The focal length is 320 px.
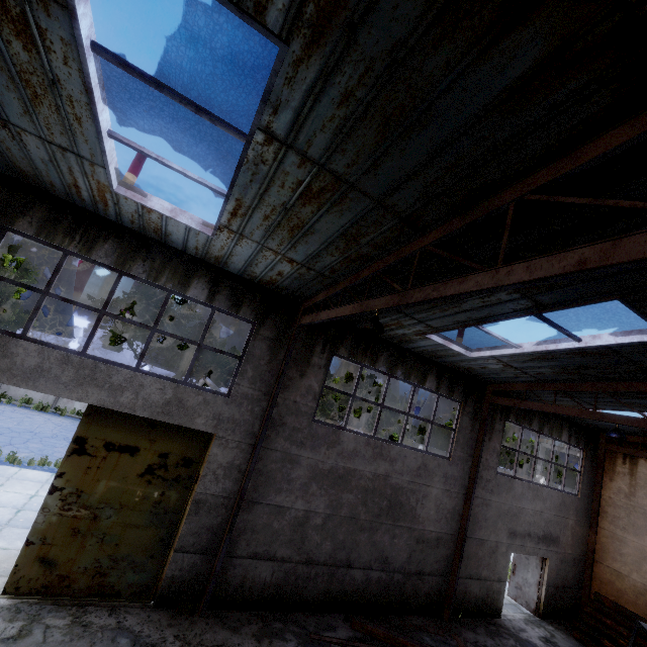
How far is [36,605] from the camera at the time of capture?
6449 mm

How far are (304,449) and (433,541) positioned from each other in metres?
5.79

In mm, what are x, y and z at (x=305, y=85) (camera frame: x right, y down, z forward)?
(-183, -2467, 3352)

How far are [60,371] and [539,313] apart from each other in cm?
993

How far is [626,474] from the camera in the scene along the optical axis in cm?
1412

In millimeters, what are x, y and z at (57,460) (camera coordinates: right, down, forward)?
(-10389, 5343, 12617)

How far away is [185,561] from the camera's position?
7.60m

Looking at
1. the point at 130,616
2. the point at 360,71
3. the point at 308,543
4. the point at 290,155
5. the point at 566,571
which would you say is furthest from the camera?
the point at 566,571

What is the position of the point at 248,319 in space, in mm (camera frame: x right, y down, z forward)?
(-2021, -95, 8680)

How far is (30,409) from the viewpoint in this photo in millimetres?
18531

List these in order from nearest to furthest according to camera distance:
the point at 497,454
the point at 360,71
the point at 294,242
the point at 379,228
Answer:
the point at 360,71 → the point at 379,228 → the point at 294,242 → the point at 497,454

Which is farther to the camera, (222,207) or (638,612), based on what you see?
(638,612)

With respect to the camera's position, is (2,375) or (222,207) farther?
(2,375)

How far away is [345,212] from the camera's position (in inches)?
201

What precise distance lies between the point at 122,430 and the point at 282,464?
3982mm

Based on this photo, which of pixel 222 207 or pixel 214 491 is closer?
pixel 222 207

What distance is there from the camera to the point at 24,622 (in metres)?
6.03

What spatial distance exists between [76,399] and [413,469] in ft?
31.3

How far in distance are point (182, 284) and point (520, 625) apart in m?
16.3

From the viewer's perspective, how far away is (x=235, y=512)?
25.9ft

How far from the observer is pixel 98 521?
713cm

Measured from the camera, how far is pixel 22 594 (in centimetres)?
652

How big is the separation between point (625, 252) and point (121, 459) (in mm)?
9258
